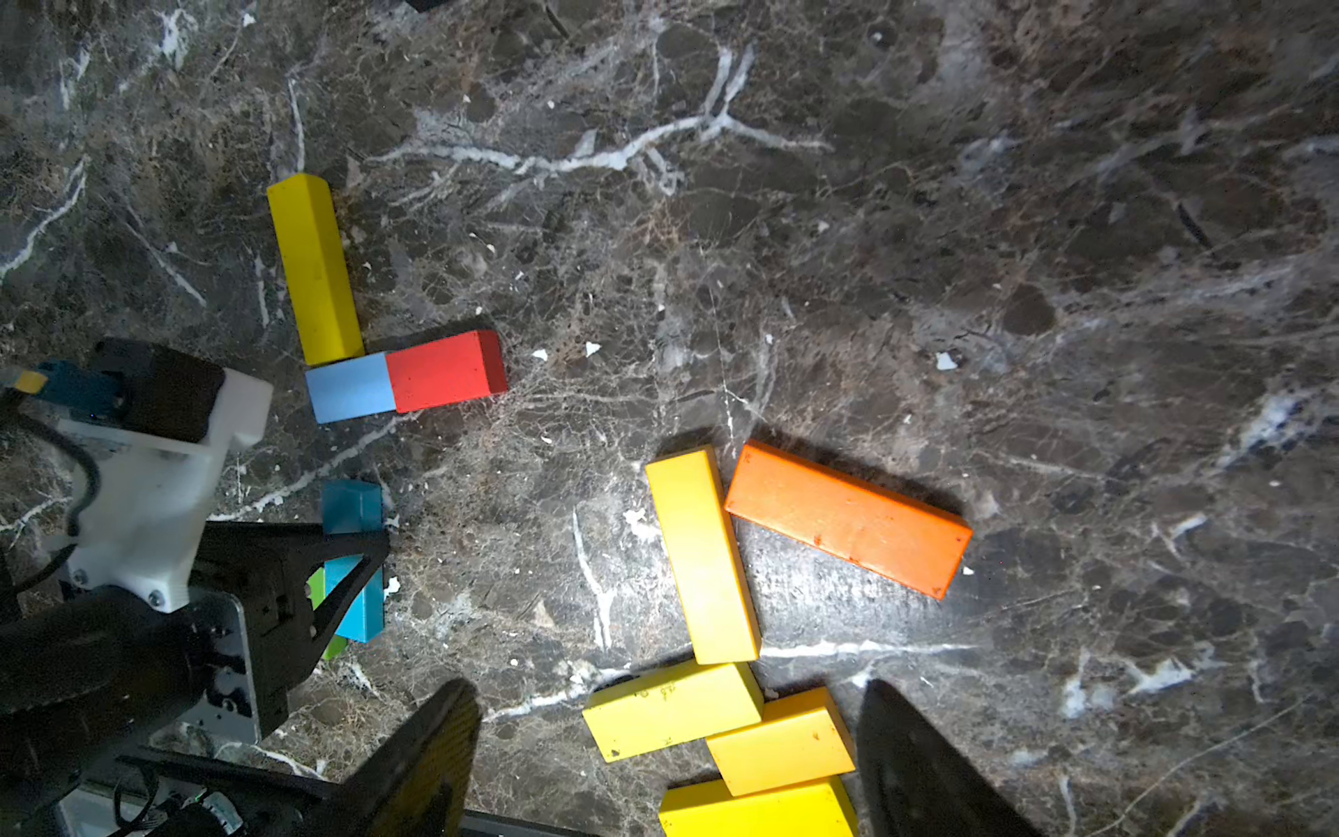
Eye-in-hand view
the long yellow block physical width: 33 millimetres
